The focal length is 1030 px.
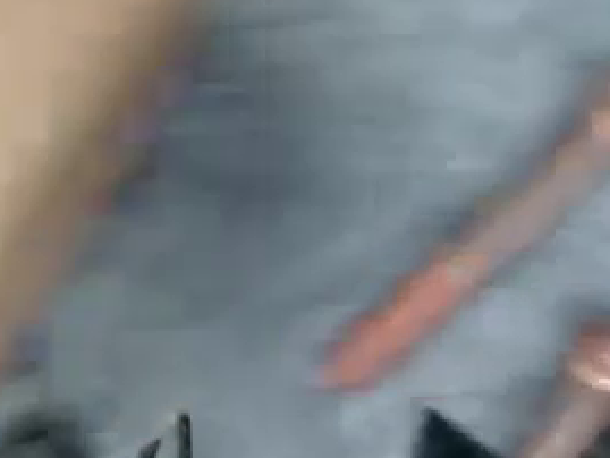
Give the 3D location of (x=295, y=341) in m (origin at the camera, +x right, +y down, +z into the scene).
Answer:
(-0.002, 0.020, 0.184)

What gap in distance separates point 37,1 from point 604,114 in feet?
0.342

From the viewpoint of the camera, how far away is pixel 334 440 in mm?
183

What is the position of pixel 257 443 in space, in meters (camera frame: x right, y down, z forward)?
(-0.009, 0.039, 0.184)

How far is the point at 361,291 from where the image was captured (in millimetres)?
183

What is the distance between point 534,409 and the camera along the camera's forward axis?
18.0 cm

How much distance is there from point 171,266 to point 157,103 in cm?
2.9

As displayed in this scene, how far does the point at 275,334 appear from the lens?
0.184m

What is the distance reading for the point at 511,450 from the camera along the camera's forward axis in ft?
0.592

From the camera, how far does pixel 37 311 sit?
18.7 cm

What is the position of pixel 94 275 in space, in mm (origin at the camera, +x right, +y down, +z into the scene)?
(-38, 8, 187)

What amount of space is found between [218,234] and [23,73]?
0.159ft

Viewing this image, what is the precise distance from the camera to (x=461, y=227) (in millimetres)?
182

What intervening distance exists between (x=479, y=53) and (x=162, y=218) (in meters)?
0.063

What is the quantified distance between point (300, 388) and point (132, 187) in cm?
4.8

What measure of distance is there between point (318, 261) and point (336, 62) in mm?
36

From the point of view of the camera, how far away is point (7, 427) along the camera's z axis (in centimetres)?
18.7

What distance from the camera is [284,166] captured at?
0.609 ft
